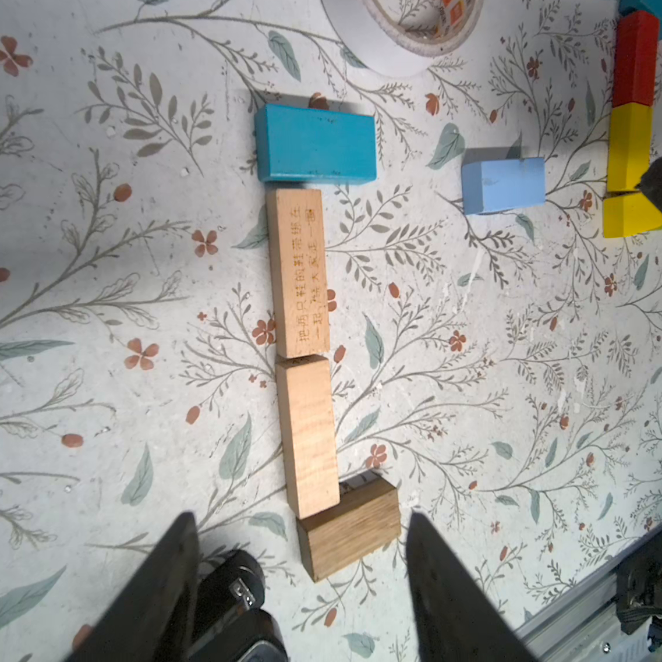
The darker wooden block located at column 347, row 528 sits 0.210m from the camera.
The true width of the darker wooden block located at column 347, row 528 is 0.033m.
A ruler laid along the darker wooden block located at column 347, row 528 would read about 0.061m.
